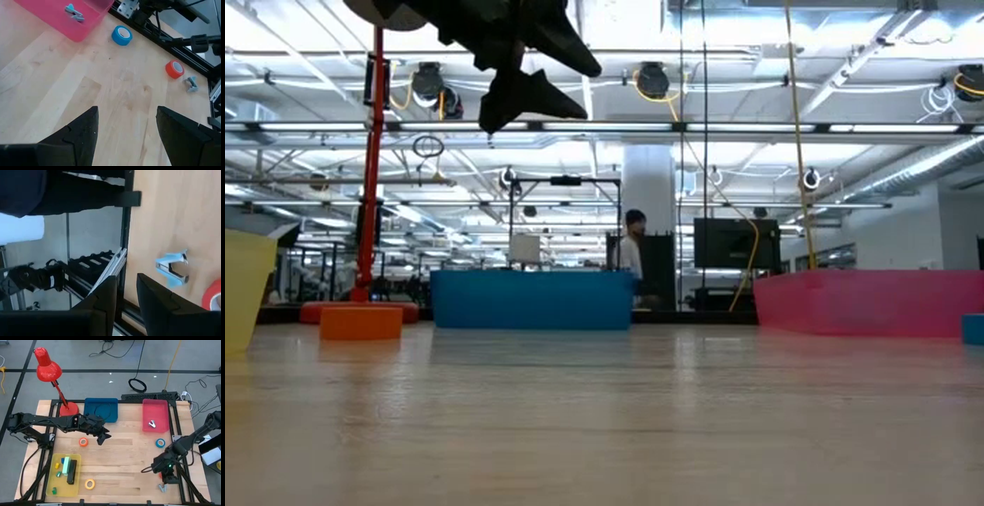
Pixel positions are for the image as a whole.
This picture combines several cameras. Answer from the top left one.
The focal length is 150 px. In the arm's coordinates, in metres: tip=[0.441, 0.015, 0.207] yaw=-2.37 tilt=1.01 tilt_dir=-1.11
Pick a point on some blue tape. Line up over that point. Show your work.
Blue tape: pixel (122, 35)
Spot straight below the gripper: (67, 153)
Gap right in the image: about 0.100 m
Gap up in the image: about 0.327 m
Image right, in the arm's axes = (cos(yaw), sin(yaw)) = (cos(-2.37), sin(-2.37)) = (-0.717, -0.697)
Image up, in the arm's axes = (-sin(yaw), cos(yaw)) = (0.697, -0.717)
Move = gap right * image right + gap up * image up = 0.100 * (-0.717, -0.697) + 0.327 * (0.697, -0.717) = (0.156, -0.304) m
Goal = tip + move = (0.441, 0.015) + (0.156, -0.304) = (0.597, -0.289) m
Length of the move = sqrt(0.156^2 + (-0.304)^2) = 0.342 m
Lined up before moving (within 0.02 m)? 0.342 >= 0.02, so no
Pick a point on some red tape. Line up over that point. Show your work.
Red tape: pixel (174, 69)
Spot straight below the gripper: (67, 153)
Gap right in the image: about 0.291 m
Gap up in the image: about 0.265 m
Image right, in the arm's axes = (cos(yaw), sin(yaw)) = (cos(-2.37), sin(-2.37)) = (-0.717, -0.697)
Image up, in the arm's axes = (-sin(yaw), cos(yaw)) = (0.697, -0.717)
Move = gap right * image right + gap up * image up = 0.291 * (-0.717, -0.697) + 0.265 * (0.697, -0.717) = (-0.024, -0.393) m
Goal = tip + move = (0.441, 0.015) + (-0.024, -0.393) = (0.417, -0.378) m
Length of the move = sqrt((-0.024)^2 + (-0.393)^2) = 0.394 m
Lined up before moving (within 0.02 m)? 0.394 >= 0.02, so no
